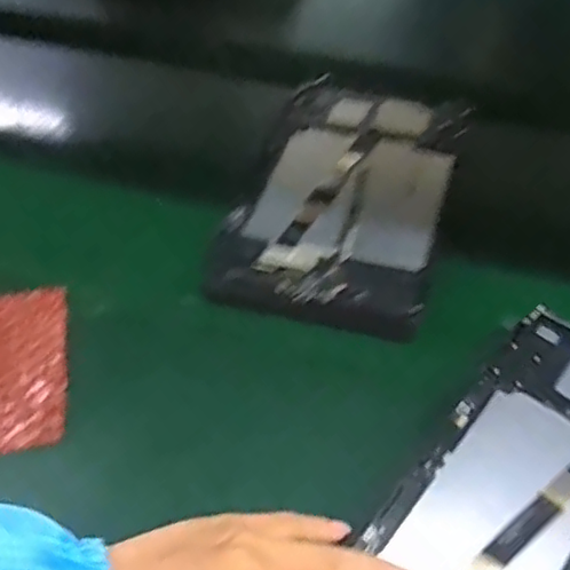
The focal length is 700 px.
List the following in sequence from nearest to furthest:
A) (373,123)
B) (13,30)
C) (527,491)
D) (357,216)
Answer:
(527,491) < (357,216) < (373,123) < (13,30)

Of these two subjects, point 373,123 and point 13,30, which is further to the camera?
point 13,30

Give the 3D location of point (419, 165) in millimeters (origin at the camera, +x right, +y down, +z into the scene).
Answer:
(103, -91, 537)

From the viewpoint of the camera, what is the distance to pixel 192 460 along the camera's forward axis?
53.6cm

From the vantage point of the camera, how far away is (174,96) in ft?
2.67

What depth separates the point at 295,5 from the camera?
33.74 inches

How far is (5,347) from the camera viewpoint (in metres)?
0.46

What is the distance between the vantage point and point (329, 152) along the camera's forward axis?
559 millimetres

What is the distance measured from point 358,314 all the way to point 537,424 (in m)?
0.13

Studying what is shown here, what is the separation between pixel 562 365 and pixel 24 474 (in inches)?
15.08

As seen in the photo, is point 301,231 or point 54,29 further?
point 54,29

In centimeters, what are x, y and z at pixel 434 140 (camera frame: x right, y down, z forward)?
(11.9, -11.5, 55.9)

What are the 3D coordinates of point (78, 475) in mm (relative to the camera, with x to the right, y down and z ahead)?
(-155, 143, 526)

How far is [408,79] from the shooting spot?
2.018ft

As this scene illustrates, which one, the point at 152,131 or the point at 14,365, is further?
the point at 152,131

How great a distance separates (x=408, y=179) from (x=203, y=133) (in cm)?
35.2

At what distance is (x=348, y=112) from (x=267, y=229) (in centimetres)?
15.2

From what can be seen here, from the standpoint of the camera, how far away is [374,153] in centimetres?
54.9

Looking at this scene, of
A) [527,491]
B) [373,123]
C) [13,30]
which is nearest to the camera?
[527,491]

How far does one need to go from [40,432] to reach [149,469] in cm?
13.4

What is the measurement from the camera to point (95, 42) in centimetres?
79.5

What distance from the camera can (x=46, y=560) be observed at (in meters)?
0.28

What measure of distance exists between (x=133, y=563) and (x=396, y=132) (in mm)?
393
